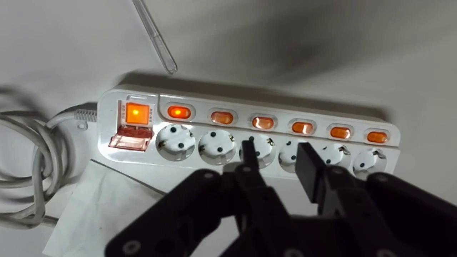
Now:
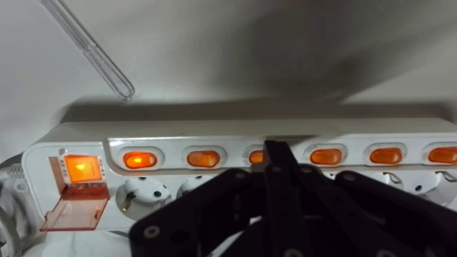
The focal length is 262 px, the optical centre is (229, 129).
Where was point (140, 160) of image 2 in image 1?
[179, 112]
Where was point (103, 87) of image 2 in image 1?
[156, 64]
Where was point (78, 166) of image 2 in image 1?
[134, 111]
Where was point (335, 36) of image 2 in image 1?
[314, 53]
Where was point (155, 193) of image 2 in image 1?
[179, 144]
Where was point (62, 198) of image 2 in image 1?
[117, 133]
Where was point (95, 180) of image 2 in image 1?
[142, 124]
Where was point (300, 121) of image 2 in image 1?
[287, 106]
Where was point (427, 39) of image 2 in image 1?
[371, 64]
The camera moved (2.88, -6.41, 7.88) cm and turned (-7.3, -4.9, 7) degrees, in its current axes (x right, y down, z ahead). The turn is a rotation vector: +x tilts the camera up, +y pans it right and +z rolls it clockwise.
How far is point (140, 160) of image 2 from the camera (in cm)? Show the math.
Same point in image 1: (179, 112)
Lens distortion: small
With the camera's turn undone = (179, 112) rotated by (7.3, 4.9, -7) degrees = (198, 83)
Disparity in y = 83 − 160 = -77 px
Pixels from centre = 83 − 129 = -46 px
Depth = (focal length × move down − pixels from centre × move ahead) ÷ disparity = (262 × (-6.41) − (-46) × 7.88) ÷ (-77) = (-1679.42 − (-362.48)) ÷ (-77) = -1316.94 ÷ (-77) = 17.1 cm
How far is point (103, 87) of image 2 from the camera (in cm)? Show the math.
Same point in image 1: (156, 64)
Lens distortion: small
With the camera's turn undone = (156, 64) rotated by (7.3, 4.9, -7) degrees = (168, 37)
Disparity in x = 168 − 103 = 65 px
Pixels from centre = 168 − 229 = -61 px
Depth = (focal length × move right − pixels from centre × move ahead) ÷ disparity = (262 × 2.88 − (-61) × 7.88) ÷ 65 = (754.56 − (-480.68)) ÷ 65 = 1235.24 ÷ 65 = 19.0 cm
